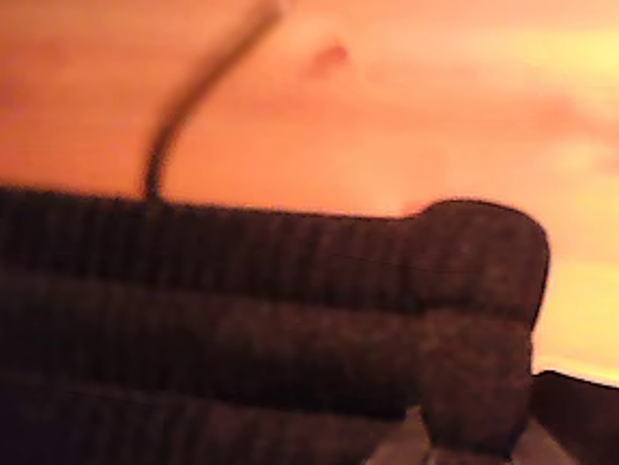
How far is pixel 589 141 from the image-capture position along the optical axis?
38.0cm

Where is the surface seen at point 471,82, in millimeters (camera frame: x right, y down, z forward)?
(71, -66, 424)

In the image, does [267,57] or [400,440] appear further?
[267,57]

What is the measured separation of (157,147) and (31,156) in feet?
0.195

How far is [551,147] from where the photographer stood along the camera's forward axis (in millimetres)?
384

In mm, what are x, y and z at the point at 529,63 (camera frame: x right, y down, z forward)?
(97, -75, 424)

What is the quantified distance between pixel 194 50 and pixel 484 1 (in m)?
0.144

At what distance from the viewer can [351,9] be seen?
485mm

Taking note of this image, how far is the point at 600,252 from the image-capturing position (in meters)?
0.340

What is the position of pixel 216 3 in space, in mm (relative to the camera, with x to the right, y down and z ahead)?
(-48, -119, 518)

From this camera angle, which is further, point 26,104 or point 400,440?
point 26,104

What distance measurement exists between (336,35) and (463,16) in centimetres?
6.2

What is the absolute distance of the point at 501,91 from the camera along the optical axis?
1.359ft

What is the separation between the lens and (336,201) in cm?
39.2

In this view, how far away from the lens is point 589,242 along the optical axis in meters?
0.345

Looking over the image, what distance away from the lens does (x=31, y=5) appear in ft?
1.827

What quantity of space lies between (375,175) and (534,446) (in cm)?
29.1

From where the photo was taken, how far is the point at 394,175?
394 millimetres

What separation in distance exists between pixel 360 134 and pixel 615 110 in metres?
0.108

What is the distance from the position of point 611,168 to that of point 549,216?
0.034 meters
